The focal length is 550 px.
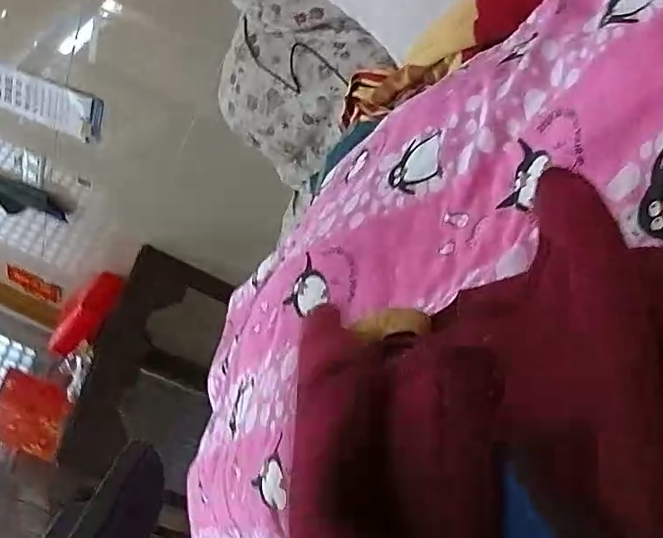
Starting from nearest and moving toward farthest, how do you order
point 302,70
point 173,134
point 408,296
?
point 408,296 < point 302,70 < point 173,134

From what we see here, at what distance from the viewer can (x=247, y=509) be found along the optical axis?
362 mm

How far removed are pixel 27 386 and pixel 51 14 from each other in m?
1.26

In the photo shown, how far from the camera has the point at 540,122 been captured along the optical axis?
0.913 feet

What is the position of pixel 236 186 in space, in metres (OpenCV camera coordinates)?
(-0.276, -0.241, 1.590)

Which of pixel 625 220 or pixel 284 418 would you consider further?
pixel 284 418

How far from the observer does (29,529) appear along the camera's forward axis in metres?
1.94

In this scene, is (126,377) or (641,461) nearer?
(641,461)

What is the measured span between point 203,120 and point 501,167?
1231mm

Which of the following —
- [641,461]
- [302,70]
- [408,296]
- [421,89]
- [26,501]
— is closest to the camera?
[641,461]

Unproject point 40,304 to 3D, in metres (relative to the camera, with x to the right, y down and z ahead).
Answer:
(-1.378, 0.152, 2.369)

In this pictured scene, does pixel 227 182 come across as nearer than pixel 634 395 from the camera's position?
No

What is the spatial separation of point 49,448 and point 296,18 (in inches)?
70.93

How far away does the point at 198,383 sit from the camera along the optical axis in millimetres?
2587

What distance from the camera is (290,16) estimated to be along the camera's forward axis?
818mm

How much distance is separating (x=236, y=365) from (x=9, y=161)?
1.63 metres

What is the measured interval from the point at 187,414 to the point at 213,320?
0.73 m

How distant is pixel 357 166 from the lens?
47.2 cm

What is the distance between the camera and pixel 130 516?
0.272 ft

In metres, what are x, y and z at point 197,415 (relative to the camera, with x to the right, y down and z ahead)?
(-0.663, 0.724, 2.624)

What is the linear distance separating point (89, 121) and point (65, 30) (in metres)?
0.32

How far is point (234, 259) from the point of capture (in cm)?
188.1

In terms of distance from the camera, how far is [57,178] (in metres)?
1.70
